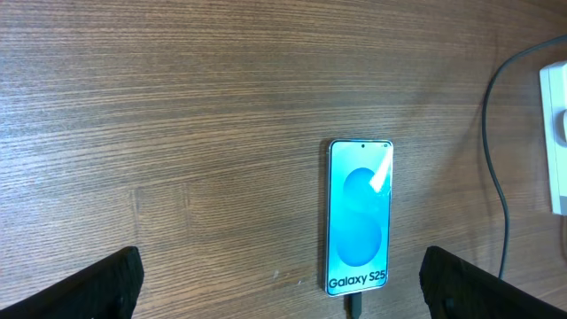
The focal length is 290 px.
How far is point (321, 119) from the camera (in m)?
0.260
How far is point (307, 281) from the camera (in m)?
0.264
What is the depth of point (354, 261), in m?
0.271
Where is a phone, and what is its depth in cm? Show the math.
Pixel: (361, 159)
Opposite edges: (357, 290), (360, 140)
Apparent span = sqrt((360 - 357)**2 + (290 - 140)**2) = 150 px
Actual span ~ 14.3 cm
Distance = focal length * actual span / apparent span = 290 * 14.3 / 150 = 27.6 cm
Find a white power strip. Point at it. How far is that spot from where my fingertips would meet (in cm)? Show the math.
Where the fingertips would meet: at (280, 262), depth ~ 9.5 cm
White power strip: at (554, 72), depth ~ 35.6 cm
Forward = object depth - fingertip depth = 35.6 - 9.5 = 26.1 cm
Right of the fingertips ~ 33.9 cm
Down from the fingertips ~ -14.4 cm
Distance = sqrt(forward**2 + right**2 + down**2) = sqrt(26.1**2 + 33.9**2 + (-14.4)**2) = 45.1 cm
